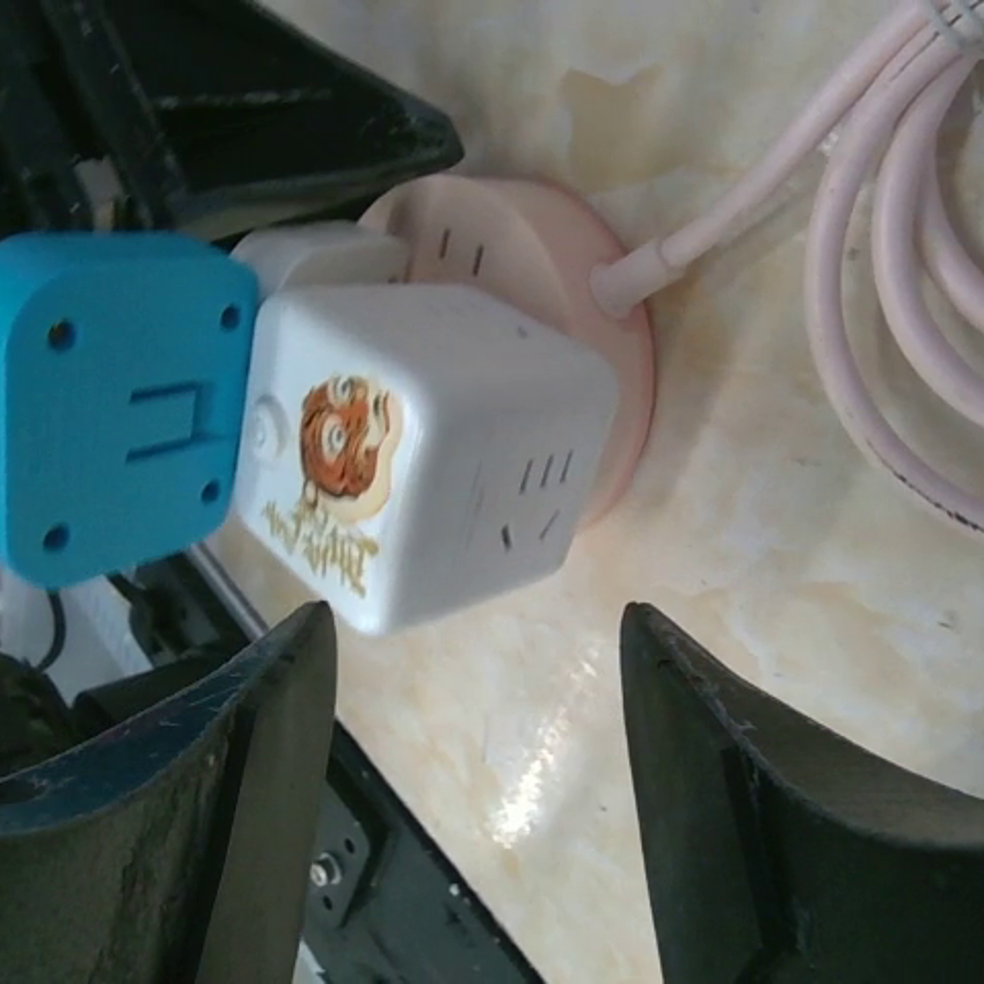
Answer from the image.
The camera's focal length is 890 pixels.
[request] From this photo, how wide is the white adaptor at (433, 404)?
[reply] About 7.0 centimetres across.
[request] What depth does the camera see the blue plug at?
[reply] 14.9 centimetres or so.
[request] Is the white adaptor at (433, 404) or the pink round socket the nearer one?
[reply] The white adaptor is nearer.
